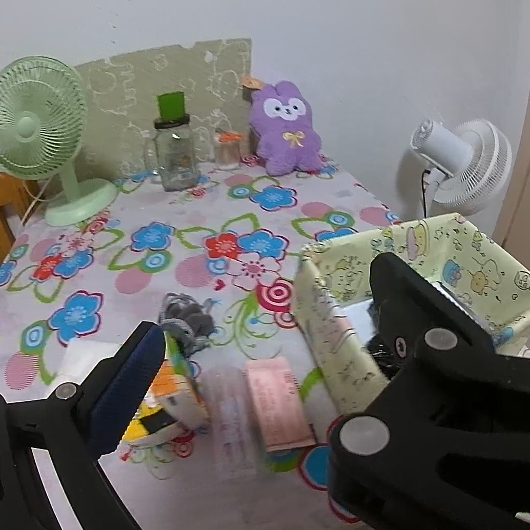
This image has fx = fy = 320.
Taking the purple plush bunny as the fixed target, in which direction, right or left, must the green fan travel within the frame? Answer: Right.
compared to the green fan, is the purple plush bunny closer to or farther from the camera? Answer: Farther.
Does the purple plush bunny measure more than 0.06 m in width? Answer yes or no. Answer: Yes.
